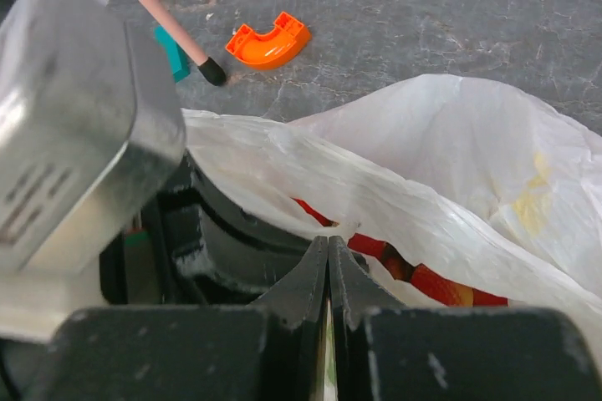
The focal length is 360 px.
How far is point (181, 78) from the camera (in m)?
0.405
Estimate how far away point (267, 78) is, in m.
0.363
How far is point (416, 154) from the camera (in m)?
0.219
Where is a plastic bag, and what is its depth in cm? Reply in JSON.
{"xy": [472, 179], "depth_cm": 20.3}
